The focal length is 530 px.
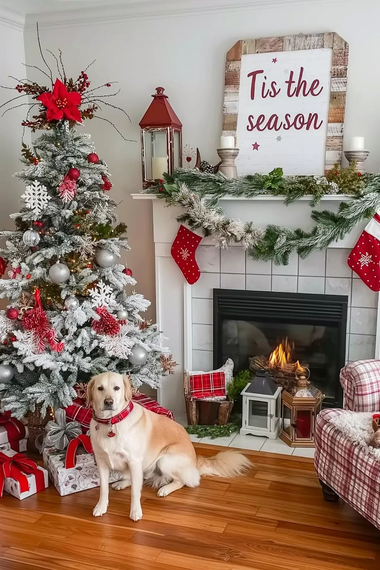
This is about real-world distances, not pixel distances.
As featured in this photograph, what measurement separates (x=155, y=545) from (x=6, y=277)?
210 centimetres

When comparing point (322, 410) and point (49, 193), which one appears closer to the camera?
point (322, 410)

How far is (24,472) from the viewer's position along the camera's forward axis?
2.52 meters

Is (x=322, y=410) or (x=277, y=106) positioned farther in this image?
(x=277, y=106)

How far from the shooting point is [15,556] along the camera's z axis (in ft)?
6.80

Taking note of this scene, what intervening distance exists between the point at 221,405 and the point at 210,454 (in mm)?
362

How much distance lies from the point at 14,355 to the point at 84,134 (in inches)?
48.9

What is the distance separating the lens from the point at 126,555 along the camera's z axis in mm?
2064

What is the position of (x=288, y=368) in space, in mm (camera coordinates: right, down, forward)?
(608, 514, 3266)

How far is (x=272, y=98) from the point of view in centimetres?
310

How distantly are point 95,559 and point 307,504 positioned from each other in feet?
3.16

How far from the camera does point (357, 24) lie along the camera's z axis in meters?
2.90

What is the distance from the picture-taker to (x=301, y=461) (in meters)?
2.83

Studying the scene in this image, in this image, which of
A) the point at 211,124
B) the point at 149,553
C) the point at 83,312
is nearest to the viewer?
the point at 149,553

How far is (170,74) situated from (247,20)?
0.55 meters

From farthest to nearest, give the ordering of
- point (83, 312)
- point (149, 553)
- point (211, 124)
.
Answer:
1. point (211, 124)
2. point (83, 312)
3. point (149, 553)

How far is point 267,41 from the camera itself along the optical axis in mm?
3066

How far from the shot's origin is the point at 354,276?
302 cm

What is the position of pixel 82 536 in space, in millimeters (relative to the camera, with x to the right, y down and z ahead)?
(-446, 1041, 2188)

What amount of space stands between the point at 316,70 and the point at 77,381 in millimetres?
2210

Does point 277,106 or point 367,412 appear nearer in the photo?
point 367,412

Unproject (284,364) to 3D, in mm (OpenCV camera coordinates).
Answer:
(587, 494, 3283)

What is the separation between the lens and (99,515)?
2314 mm
